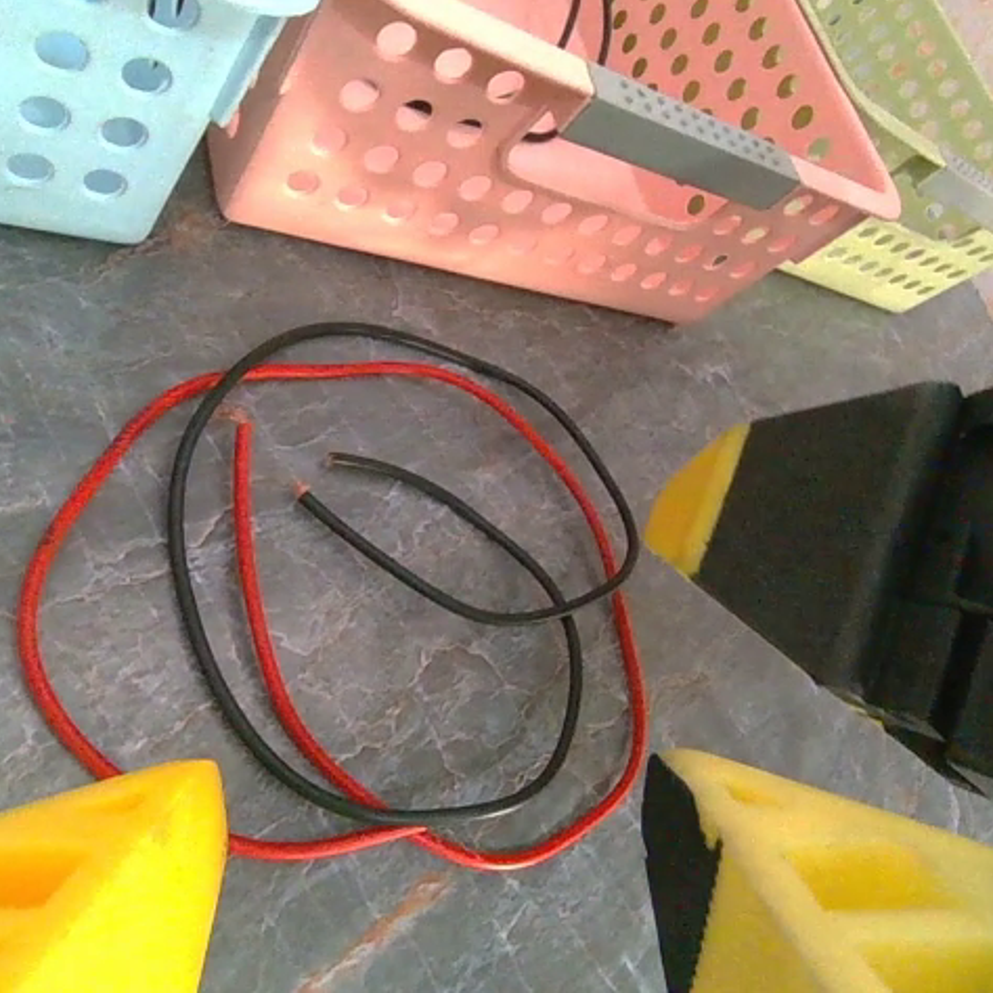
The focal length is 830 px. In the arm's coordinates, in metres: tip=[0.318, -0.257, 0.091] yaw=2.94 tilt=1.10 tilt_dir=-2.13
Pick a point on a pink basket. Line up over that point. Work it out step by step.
Pink basket: at (382, 124)
Spot straight below the gripper: (194, 864)
Gap right in the picture ≈ 0.003 m
Gap up in the picture ≈ 0.153 m
Picture right, in the arm's axes = (cos(yaw), sin(yaw)) = (cos(2.94), sin(2.94)) = (-0.980, 0.200)
Picture up, in the arm's axes = (-sin(yaw), cos(yaw)) = (-0.200, -0.980)
Move = gap right × picture right + gap up × picture up = 0.003 × (-0.980, 0.200) + 0.153 × (-0.200, -0.980) = (-0.034, -0.149) m
Goal = tip + move = (0.318, -0.257) + (-0.034, -0.149) = (0.284, -0.406) m
Length of the move = √((-0.034)² + (-0.149)²) = 0.153 m
Lined up before the move (within 0.02 m)? 0.153 ≥ 0.02, so no
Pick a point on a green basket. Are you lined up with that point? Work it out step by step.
Green basket: at (968, 181)
Spot straight below the gripper: (194, 864)
Gap right in the picture ≈ 0.243 m
Gap up in the picture ≈ 0.253 m
Picture right, in the arm's axes = (cos(yaw), sin(yaw)) = (cos(2.94), sin(2.94)) = (-0.980, 0.200)
Picture up, in the arm's axes = (-sin(yaw), cos(yaw)) = (-0.200, -0.980)
Move = gap right × picture right + gap up × picture up = 0.243 × (-0.980, 0.200) + 0.253 × (-0.200, -0.980) = (-0.289, -0.199) m
Goal = tip + move = (0.318, -0.257) + (-0.289, -0.199) = (0.029, -0.456) m
Length of the move = √((-0.289)² + (-0.199)²) = 0.351 m
Lined up (within 0.02 m)? 0.351 ≥ 0.02, so no
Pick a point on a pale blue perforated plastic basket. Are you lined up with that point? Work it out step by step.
Pale blue perforated plastic basket: at (38, 107)
Spot straight below the gripper: (194, 864)
Gap right in the picture ≈ -0.062 m
Gap up in the picture ≈ 0.121 m
Picture right, in the arm's axes = (cos(yaw), sin(yaw)) = (cos(2.94), sin(2.94)) = (-0.980, 0.200)
Picture up, in the arm's axes = (-sin(yaw), cos(yaw)) = (-0.200, -0.980)
Move = gap right × picture right + gap up × picture up = -0.062 × (-0.980, 0.200) + 0.121 × (-0.200, -0.980) = (0.037, -0.131) m
Goal = tip + move = (0.318, -0.257) + (0.037, -0.131) = (0.355, -0.388) m
Length of the move = √(0.037² + (-0.131)²) = 0.136 m
Lined up (within 0.02 m)? 0.136 ≥ 0.02, so no
